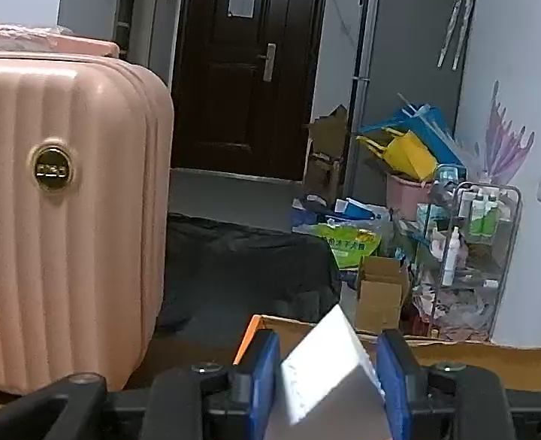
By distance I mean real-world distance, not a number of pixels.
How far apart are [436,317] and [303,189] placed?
263.2cm

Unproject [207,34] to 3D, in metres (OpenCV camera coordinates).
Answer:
(-0.548, -1.525, 4.485)

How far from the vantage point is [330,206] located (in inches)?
125.08

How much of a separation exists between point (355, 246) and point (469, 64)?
1100mm

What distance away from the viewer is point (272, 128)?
4.676 meters

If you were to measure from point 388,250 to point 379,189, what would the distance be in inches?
16.82

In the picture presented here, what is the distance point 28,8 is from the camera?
2.343 meters

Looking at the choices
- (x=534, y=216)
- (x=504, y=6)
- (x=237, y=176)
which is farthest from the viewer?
(x=237, y=176)

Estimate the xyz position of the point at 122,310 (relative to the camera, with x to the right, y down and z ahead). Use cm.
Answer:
(-9.6, 5.8, 35.1)

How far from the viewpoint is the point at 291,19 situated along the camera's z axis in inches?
174.19

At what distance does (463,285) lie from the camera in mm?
1973

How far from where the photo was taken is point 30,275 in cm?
33.1

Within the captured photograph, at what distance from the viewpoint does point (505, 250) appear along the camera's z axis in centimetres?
192.0

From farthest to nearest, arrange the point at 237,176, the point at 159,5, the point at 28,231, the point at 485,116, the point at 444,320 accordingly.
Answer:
the point at 237,176, the point at 159,5, the point at 485,116, the point at 444,320, the point at 28,231

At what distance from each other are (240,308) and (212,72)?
3710 mm

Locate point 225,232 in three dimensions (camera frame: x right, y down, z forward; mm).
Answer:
(-97, 26, 1212)

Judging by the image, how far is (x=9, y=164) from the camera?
312mm

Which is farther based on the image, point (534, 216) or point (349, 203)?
point (349, 203)

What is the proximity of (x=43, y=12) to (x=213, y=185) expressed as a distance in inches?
91.01

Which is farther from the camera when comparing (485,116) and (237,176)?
(237,176)

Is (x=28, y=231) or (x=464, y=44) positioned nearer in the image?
(x=28, y=231)

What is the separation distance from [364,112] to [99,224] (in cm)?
264.8

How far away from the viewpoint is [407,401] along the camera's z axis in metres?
0.099
